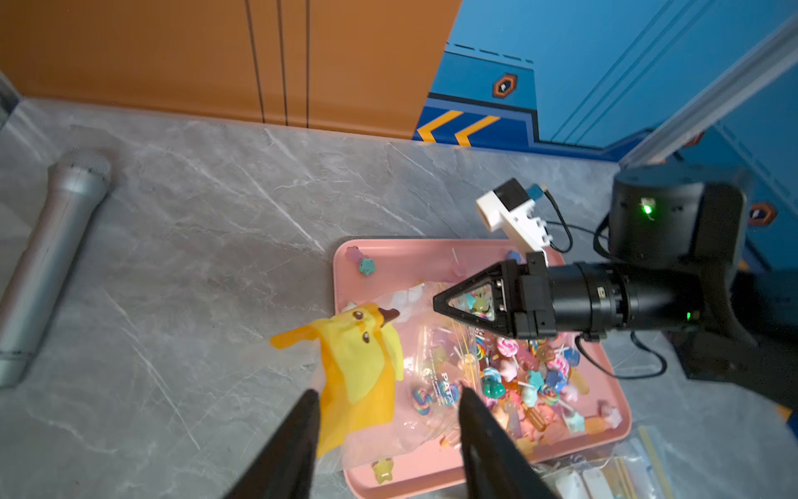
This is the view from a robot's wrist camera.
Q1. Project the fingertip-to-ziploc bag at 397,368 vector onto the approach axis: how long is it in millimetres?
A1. 82 millimeters

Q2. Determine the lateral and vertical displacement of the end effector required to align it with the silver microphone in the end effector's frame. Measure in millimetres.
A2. 336 millimeters to the left, then 14 millimeters up

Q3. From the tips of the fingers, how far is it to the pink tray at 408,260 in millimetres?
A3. 309 millimeters

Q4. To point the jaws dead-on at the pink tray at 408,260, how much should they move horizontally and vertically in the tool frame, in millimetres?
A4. 26 millimeters to the right, then 113 millimeters down

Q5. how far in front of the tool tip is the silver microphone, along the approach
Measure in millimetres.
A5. 239 millimeters

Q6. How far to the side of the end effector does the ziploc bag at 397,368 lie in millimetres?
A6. 5 millimeters to the right

